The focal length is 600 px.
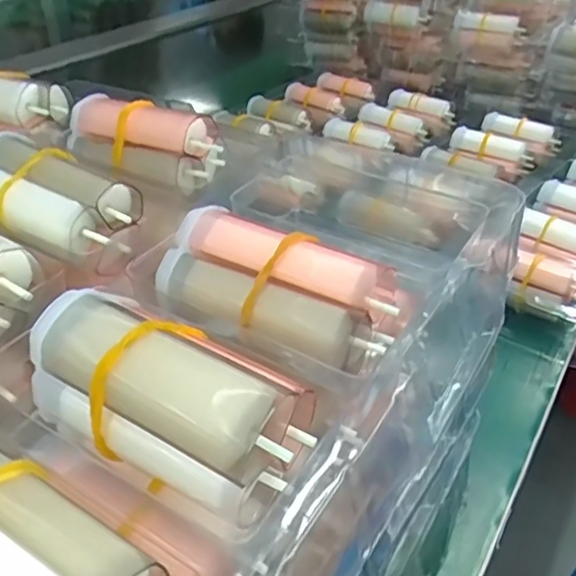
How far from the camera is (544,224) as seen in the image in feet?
1.31

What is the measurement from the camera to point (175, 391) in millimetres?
137

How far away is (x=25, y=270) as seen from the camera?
18.3 centimetres

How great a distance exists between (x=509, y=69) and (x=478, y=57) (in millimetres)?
34

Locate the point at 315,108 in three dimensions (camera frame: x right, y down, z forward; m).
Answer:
(0.027, -0.176, 0.589)

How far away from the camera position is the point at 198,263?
0.18 m

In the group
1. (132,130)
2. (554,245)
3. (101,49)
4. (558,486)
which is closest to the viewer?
(132,130)

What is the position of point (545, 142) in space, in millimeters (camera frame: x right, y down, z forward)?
(224, -127, 526)

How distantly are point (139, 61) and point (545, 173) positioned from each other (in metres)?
1.28

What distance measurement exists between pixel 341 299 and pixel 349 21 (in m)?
0.56

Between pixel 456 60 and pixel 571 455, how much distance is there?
76.0 cm

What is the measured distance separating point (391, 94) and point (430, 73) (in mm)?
78

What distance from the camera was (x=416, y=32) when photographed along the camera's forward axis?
61.6 cm

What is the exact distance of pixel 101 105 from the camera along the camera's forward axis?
261mm

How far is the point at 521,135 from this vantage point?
537 millimetres

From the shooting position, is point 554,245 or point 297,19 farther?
point 297,19

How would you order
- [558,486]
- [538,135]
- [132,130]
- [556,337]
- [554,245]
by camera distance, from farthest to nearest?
[558,486] → [538,135] → [554,245] → [556,337] → [132,130]

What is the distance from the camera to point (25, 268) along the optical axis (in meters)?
0.18

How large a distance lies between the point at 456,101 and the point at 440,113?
3.6 cm

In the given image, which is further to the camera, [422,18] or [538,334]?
[422,18]

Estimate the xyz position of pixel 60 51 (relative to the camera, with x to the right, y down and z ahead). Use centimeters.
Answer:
(-49.6, -51.6, 131.6)

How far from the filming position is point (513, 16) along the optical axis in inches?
22.86

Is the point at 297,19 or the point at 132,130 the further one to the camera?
the point at 297,19
